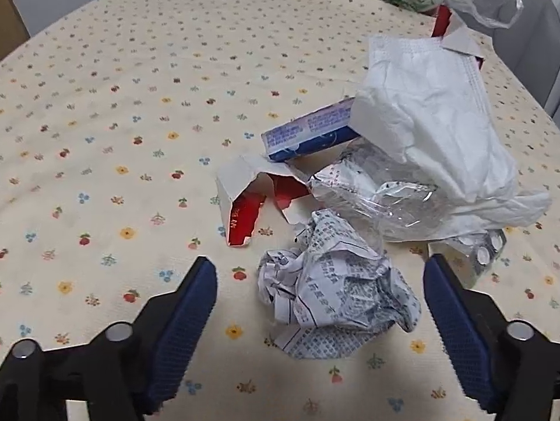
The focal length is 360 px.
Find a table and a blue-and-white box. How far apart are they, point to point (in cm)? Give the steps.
Table: at (27, 157), depth ≈ 19.4 cm
Blue-and-white box: at (307, 136), depth ≈ 19.9 cm
Offset across the image ≈ 20.1 cm
Depth offset = 19.9 − 19.4 = 0.5 cm
Distance = √(offset across the image² + depth offset²) = √(20.1² + 0.5²) = 20.1 cm
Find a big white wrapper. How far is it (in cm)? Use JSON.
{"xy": [435, 128], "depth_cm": 15.9}
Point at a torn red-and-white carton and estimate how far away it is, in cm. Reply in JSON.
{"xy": [249, 204], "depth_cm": 20.3}
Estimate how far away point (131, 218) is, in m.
0.182
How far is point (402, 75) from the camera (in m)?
0.174
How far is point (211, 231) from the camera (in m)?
0.189
